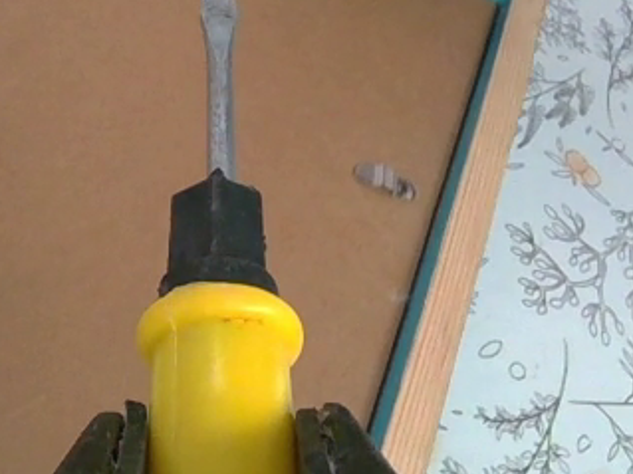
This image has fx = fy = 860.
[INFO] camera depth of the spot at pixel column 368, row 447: 8.1 cm.
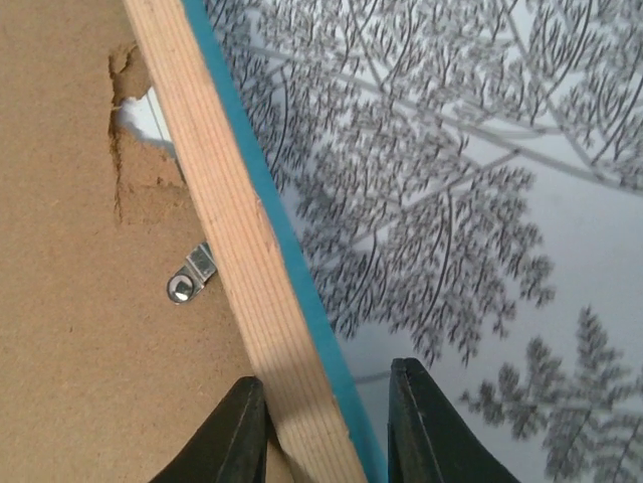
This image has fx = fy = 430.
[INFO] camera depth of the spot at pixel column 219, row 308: 10.5 cm.
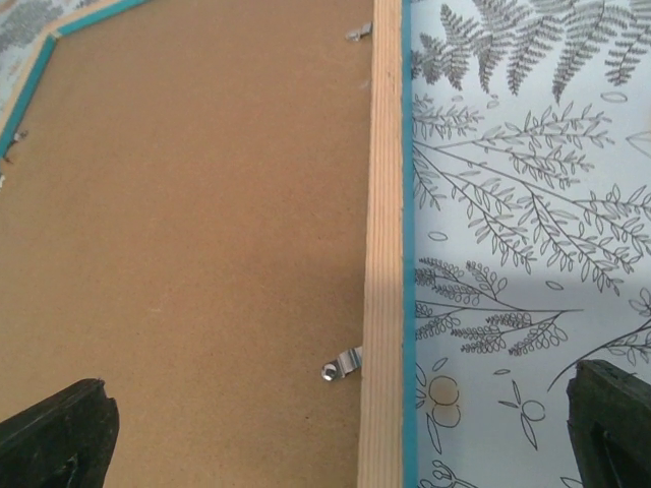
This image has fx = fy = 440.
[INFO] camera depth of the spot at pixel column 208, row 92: 27.2 cm.
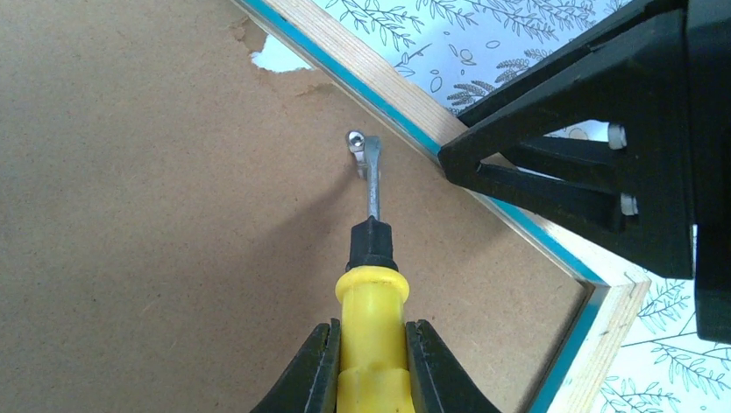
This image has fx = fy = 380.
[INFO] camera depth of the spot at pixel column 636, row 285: 15.0 cm.
